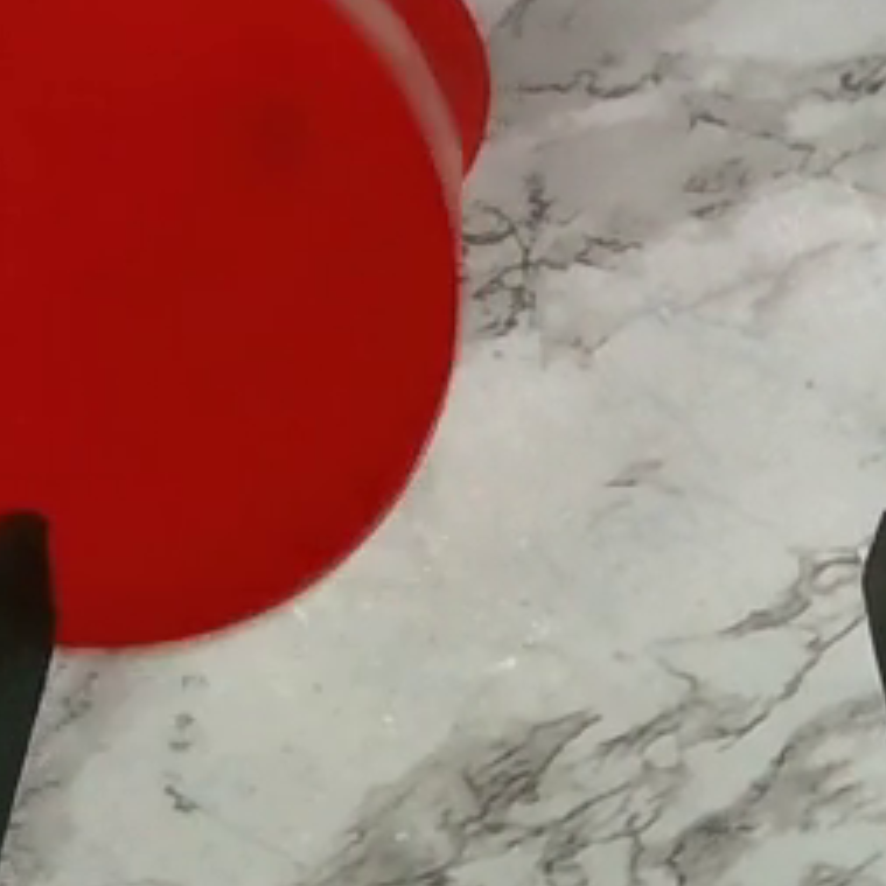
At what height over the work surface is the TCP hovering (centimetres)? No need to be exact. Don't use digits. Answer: sixteen centimetres
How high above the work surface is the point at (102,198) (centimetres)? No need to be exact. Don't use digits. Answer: sixteen centimetres
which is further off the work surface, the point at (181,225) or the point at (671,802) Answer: the point at (181,225)
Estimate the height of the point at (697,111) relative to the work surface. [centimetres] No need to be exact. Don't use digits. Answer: zero centimetres
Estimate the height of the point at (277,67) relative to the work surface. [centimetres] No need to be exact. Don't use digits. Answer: sixteen centimetres
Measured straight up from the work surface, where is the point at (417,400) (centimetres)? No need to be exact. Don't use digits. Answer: seventeen centimetres
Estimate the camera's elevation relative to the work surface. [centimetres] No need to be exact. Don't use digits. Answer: thirty centimetres
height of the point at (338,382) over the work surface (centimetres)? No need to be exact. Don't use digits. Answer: sixteen centimetres
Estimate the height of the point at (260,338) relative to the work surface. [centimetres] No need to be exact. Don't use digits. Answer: sixteen centimetres
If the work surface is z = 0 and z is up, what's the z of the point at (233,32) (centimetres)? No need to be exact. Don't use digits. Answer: sixteen centimetres
